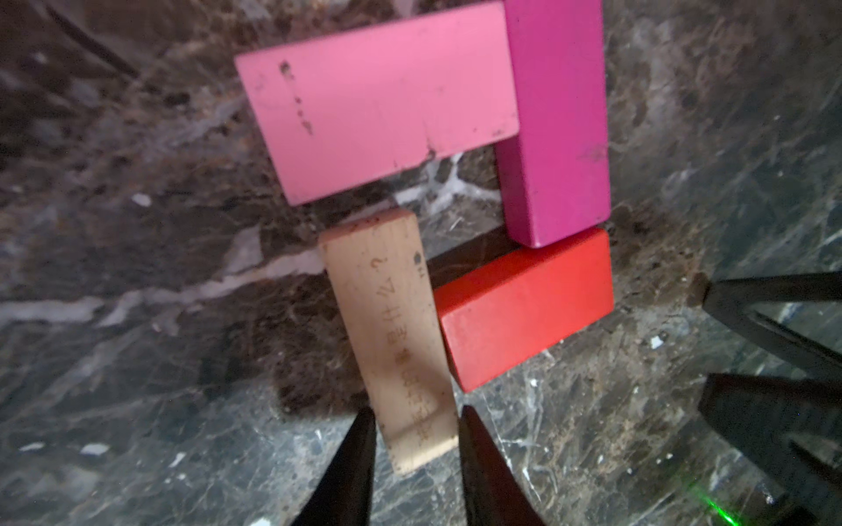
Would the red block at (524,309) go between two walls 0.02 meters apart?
No
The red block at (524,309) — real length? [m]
0.060 meters
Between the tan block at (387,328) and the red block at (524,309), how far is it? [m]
0.043 meters
